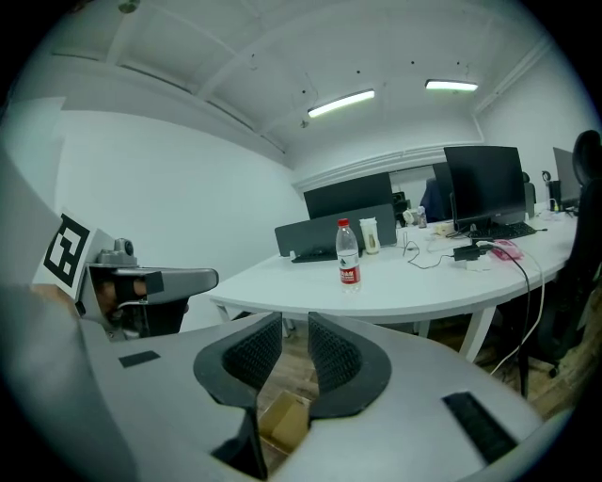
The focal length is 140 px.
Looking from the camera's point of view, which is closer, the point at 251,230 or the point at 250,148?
the point at 251,230

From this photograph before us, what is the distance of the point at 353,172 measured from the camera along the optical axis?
9.980 ft

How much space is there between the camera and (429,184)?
1098 mm

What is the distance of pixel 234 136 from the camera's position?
191.0 centimetres

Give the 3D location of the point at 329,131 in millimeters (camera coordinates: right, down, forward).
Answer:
(721, -2723, 3004)

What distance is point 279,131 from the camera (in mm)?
2933

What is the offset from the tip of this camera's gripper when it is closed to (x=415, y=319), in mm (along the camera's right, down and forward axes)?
(304, 152, 175)

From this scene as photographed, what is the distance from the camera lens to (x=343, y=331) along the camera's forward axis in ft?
0.249

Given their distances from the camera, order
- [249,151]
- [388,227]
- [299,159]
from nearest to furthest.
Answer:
[388,227], [249,151], [299,159]

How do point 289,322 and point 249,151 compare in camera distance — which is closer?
point 289,322

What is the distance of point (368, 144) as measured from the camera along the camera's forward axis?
273.4cm

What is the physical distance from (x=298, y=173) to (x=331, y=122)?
1.564 meters

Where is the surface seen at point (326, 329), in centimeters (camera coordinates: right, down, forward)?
(1.7, 5.9, 8.4)

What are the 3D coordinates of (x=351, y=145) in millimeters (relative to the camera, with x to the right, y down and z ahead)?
(1194, -2247, 2895)

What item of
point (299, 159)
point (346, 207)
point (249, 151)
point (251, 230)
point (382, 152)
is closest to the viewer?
point (346, 207)

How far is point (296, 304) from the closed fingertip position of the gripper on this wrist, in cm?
35.6

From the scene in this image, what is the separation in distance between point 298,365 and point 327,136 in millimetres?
4205

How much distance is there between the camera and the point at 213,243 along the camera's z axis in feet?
4.696

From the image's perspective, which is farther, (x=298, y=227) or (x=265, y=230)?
(x=265, y=230)

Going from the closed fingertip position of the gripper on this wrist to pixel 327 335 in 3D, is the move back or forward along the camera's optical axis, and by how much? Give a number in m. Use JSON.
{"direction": "back", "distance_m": 0.024}

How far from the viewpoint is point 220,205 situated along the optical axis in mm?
1575

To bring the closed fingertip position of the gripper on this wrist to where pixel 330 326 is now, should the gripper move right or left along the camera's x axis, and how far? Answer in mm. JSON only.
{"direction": "right", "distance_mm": 27}

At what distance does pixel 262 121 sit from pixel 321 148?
4.997 ft

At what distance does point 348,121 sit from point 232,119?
260.8 cm

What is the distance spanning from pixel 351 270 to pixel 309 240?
590mm

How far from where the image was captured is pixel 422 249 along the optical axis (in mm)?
581

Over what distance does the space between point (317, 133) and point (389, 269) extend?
389.1 cm
